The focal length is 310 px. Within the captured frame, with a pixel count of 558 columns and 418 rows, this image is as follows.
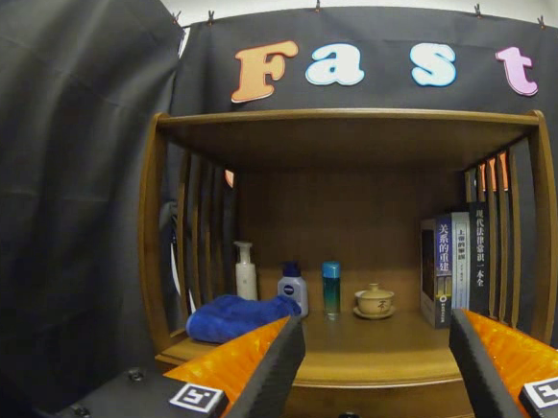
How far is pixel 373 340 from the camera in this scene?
19.45 inches

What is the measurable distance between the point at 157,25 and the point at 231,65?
52.0cm

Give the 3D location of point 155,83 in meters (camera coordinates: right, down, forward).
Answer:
(-0.622, -0.625, 1.276)

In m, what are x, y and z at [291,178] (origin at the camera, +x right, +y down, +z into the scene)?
(0.029, -0.083, 0.763)

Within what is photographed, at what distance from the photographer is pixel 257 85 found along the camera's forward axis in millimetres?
1233

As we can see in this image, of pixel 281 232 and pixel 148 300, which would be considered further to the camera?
pixel 281 232

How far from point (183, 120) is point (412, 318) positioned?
24.30 inches

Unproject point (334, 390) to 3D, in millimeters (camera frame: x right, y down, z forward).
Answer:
(49, 269, 338)

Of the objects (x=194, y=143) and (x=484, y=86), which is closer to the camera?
(x=194, y=143)

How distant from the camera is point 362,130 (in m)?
0.43

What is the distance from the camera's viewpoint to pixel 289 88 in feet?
3.91

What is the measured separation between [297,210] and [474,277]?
0.43 metres

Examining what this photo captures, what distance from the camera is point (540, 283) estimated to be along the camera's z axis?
296 mm

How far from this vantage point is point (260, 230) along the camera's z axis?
77.1 cm

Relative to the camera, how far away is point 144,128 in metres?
1.23

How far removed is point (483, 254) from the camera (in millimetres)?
473

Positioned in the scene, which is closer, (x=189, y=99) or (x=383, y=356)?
(x=383, y=356)

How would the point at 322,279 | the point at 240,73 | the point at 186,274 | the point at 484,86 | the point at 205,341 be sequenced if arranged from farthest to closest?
1. the point at 240,73
2. the point at 484,86
3. the point at 322,279
4. the point at 186,274
5. the point at 205,341

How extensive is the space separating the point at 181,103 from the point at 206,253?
3.281ft

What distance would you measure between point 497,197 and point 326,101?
0.85 m

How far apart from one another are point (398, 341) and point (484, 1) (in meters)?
2.21

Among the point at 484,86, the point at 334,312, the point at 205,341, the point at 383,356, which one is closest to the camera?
the point at 383,356

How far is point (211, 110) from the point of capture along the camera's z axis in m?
1.27
